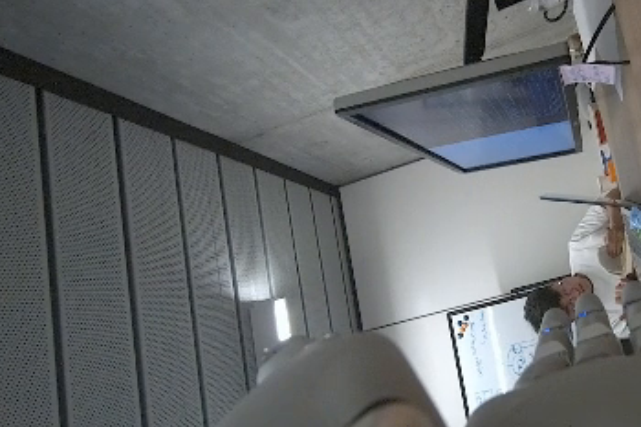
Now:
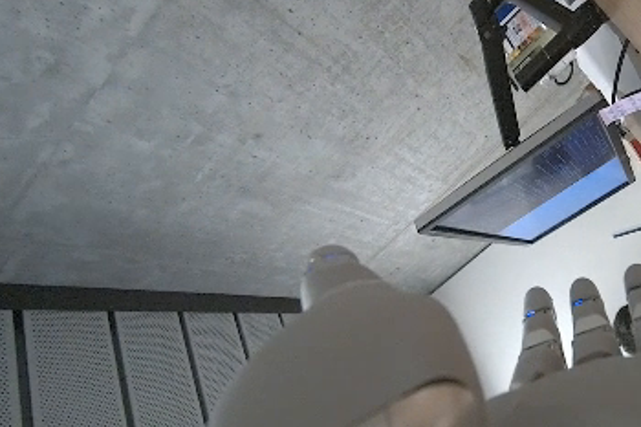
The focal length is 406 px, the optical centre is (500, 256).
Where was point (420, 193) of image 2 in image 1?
[369, 71]
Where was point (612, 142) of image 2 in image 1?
[567, 103]
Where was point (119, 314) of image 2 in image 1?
out of view
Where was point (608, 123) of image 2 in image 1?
[568, 83]
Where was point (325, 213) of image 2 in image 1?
[251, 47]
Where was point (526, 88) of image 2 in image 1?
[499, 7]
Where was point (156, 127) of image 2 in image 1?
out of view
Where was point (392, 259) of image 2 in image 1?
[321, 129]
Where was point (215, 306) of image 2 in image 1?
[88, 99]
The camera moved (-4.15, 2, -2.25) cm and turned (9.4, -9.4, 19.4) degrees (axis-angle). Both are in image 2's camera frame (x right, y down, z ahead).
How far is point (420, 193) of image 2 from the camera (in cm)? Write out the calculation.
Match in image 1: (369, 71)
Lens distortion: small, but non-square pixels can throw off triangulation
Depth ≈ 178.5 cm
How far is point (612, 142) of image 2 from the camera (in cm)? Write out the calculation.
Match in image 1: (567, 103)
Lens distortion: small, but non-square pixels can throw off triangulation
Depth ≈ 76.4 cm
